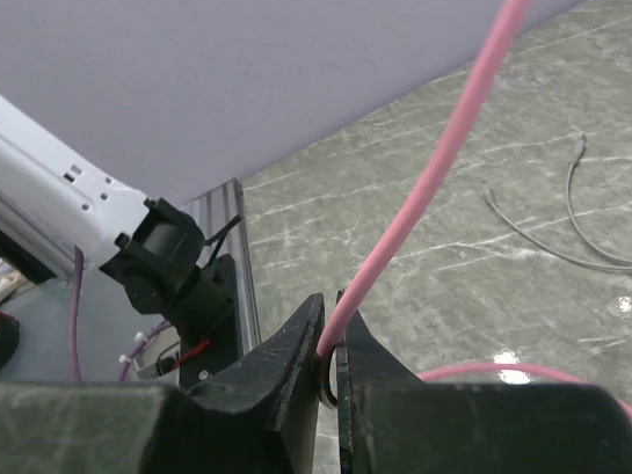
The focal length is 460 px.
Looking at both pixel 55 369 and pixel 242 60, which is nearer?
pixel 55 369

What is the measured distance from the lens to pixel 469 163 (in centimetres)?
52.4

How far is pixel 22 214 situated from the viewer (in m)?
0.70

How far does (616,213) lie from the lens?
38.6cm

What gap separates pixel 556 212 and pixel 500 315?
12.5 centimetres

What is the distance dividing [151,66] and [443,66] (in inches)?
17.01

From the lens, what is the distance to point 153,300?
17.35 inches

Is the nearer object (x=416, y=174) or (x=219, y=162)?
(x=416, y=174)

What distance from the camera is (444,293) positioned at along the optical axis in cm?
41.0

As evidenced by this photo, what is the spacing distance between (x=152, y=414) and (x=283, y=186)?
2.114 ft

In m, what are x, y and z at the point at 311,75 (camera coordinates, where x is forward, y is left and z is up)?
(0.682, 0.006, 0.239)

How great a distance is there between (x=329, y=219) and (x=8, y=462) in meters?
0.54

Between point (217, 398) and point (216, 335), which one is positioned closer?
point (217, 398)

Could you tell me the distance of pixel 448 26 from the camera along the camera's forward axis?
2.223 ft

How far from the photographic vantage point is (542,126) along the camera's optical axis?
514mm

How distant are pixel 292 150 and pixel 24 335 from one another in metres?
0.49

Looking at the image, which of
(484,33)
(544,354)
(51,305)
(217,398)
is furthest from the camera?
(51,305)

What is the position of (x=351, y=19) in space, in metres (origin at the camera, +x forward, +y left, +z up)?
(0.649, -0.051, 0.309)

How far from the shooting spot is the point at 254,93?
2.240 ft

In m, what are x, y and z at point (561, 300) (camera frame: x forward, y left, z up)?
(0.352, -0.197, -0.051)

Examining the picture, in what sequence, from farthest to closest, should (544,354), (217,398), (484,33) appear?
(484,33) > (544,354) > (217,398)

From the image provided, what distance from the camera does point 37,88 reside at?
62.7cm

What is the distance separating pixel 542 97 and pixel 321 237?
32.5cm
